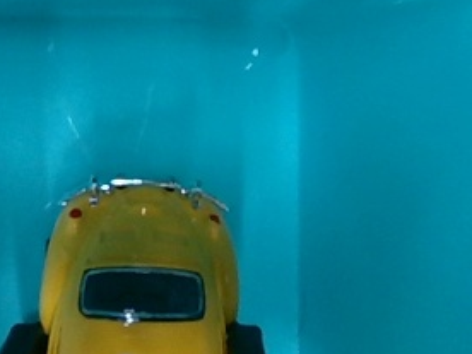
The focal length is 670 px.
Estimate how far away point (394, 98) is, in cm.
14.9
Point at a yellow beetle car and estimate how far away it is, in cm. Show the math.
Position in the image: (139, 301)
Edges: (49, 346), (225, 350)
Span in pixels = √((225 − 49)² + (350 − 346)²) = 176 px
Physical span ≈ 3.5 cm
Depth = focal length × physical span / span in pixels = 670 × 3.5 / 176 = 13.3 cm
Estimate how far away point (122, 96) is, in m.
0.17
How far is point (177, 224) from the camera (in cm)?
14.7
